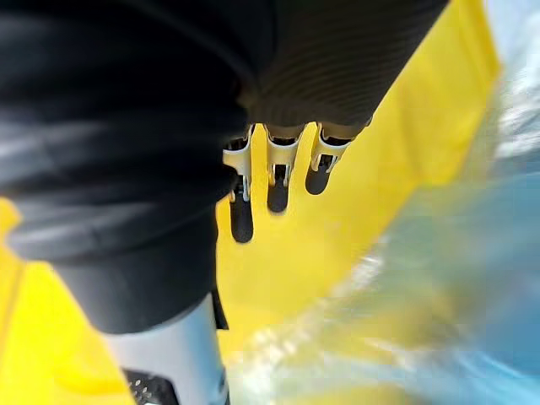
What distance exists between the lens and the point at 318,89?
0.072 meters

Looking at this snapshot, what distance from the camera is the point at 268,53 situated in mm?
57

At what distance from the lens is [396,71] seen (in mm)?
70

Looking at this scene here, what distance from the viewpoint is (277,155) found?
131mm

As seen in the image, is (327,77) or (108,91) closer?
(108,91)

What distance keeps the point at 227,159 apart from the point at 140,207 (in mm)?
77

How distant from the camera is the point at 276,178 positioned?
14.6 centimetres

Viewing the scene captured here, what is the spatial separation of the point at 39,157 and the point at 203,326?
4.8 cm

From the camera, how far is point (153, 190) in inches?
1.86

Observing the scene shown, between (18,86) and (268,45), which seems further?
(268,45)

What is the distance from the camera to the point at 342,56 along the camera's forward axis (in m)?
0.061

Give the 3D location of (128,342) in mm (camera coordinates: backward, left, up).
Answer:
(-55, 29, -28)

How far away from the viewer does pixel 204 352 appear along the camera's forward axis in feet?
0.212

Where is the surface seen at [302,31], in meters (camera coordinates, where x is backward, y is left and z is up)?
(-0.054, -0.008, 0.038)

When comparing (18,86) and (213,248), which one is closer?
(18,86)

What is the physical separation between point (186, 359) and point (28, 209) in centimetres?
4.6

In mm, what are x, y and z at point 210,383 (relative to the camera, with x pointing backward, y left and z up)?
(-68, 14, -45)

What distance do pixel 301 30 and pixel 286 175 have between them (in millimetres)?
94

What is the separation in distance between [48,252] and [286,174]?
0.377ft

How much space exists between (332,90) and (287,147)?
5.1cm

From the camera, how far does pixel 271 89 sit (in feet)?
0.229
